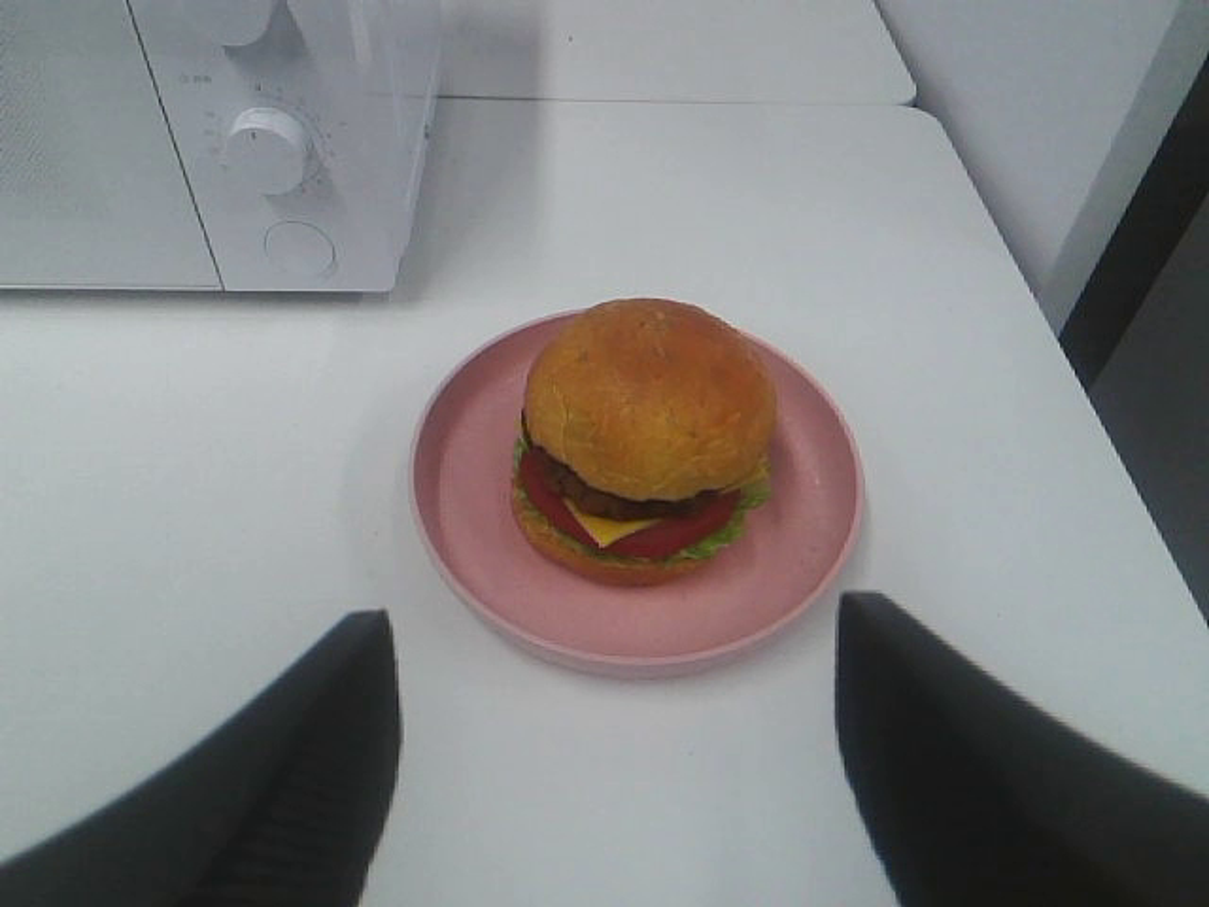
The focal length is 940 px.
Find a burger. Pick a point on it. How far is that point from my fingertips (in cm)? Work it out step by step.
Where the fingertips would meet: pixel (644, 737), depth ≈ 11.6 cm
Burger: pixel (639, 458), depth ≈ 35.7 cm
Forward = object depth − fingertip depth = 35.7 − 11.6 = 24.1 cm
Right of the fingertips ≈ 0.8 cm
Down from the fingertips ≈ -2.4 cm
Total distance = √(forward² + right² + down²) = √(24.1² + 0.8² + (-2.4)²) = 24.2 cm
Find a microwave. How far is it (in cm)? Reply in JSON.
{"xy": [195, 142], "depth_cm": 45.3}
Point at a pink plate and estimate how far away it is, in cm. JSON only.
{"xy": [694, 622], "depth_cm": 39.7}
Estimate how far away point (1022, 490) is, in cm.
46.5
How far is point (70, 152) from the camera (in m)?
0.46
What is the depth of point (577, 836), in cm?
34.6
